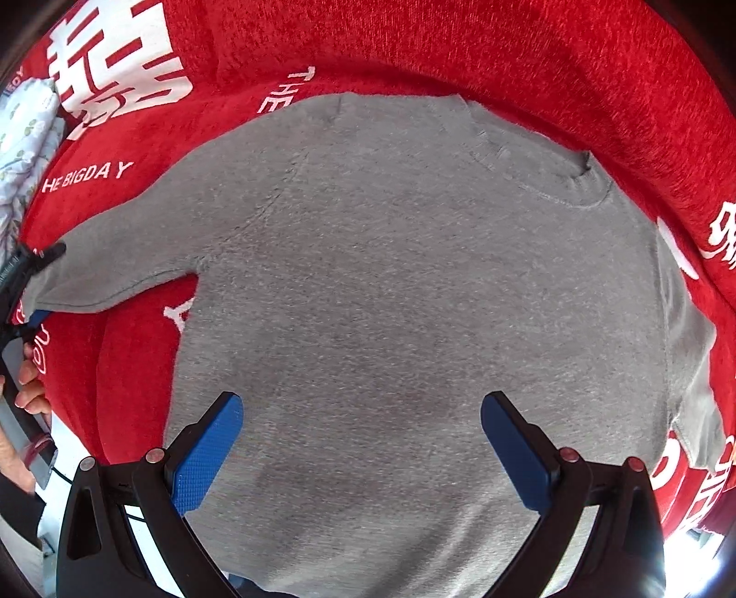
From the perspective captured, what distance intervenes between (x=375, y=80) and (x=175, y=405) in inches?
12.95

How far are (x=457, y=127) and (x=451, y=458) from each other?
0.242 meters

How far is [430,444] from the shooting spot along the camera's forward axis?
13.9cm

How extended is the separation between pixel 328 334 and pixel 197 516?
173mm

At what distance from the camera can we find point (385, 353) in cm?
14.9

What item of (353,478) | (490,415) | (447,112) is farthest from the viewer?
(447,112)

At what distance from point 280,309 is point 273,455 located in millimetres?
84

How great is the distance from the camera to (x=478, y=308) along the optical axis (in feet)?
0.508

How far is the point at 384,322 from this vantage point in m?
0.154

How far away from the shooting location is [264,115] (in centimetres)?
20.1

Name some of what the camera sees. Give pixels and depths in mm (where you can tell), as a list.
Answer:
- red blanket (460, 51)
- small grey sweater (414, 285): 160 mm

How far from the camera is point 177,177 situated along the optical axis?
0.667 feet

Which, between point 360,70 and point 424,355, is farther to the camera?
point 360,70

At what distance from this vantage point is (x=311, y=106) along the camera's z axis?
0.194 m

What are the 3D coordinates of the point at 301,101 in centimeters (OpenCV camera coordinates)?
(-5.4, -19.1, 19.9)

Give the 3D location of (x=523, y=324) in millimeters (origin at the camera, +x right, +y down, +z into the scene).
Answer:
(99, 7, 152)

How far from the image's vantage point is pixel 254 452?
138mm
